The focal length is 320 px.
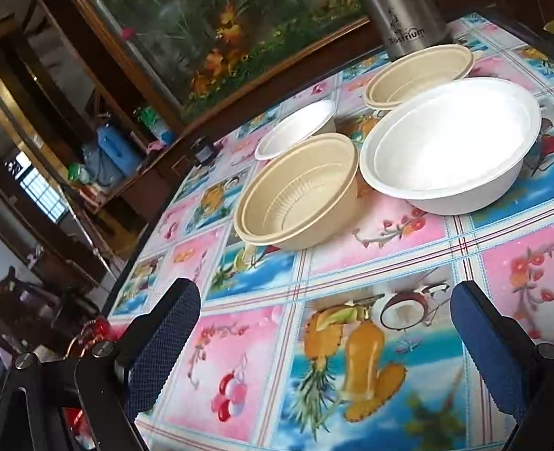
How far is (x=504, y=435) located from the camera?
100mm

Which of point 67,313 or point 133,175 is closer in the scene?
point 67,313

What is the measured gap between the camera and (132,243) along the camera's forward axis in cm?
230.2

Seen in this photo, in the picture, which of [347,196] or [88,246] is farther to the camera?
[88,246]

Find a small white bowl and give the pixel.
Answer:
(299, 129)

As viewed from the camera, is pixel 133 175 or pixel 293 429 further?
pixel 133 175

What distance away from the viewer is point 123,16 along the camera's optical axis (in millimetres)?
1259

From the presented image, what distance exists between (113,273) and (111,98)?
132.9 cm

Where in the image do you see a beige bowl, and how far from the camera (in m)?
(301, 199), 0.370 m

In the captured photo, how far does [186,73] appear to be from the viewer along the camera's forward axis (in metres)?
1.46

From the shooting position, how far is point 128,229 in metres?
2.24

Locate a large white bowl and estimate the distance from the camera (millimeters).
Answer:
(452, 145), 255 millimeters

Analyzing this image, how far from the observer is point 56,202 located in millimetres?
4122

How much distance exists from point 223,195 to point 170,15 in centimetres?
123.6

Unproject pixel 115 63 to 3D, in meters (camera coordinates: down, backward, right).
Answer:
(-0.900, -1.523, -0.979)

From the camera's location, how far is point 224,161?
68.1 centimetres

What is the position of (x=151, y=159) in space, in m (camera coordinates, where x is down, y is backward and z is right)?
(-0.346, -1.657, -0.703)

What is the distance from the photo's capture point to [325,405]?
0.596 feet

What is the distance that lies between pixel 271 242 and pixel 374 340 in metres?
0.12

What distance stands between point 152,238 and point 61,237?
356.5cm
